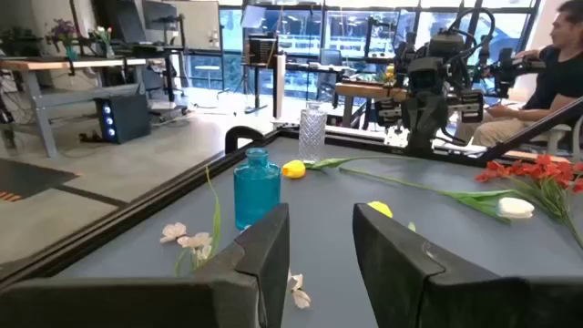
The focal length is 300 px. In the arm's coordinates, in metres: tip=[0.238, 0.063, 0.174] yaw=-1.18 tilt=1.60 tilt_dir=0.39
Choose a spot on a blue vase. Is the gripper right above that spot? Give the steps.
Blue vase: pixel (258, 173)
Going straight down, the gripper lands: below the image
Gap right in the image ~ -0.051 m
Gap up in the image ~ 0.248 m
Image right, in the arm's axes = (cos(yaw), sin(yaw)) = (cos(-1.18), sin(-1.18)) = (0.381, -0.925)
Image up, in the arm's axes = (-sin(yaw), cos(yaw)) = (0.925, 0.381)
Move = gap right * image right + gap up * image up = -0.051 * (0.381, -0.925) + 0.248 * (0.925, 0.381) = (0.210, 0.142) m
Target = tip + move = (0.238, 0.063) + (0.210, 0.142) = (0.448, 0.205) m
Length of the move = sqrt(0.210**2 + 0.142**2) = 0.254 m
Lined up (within 0.02 m)? 0.254 >= 0.02, so no
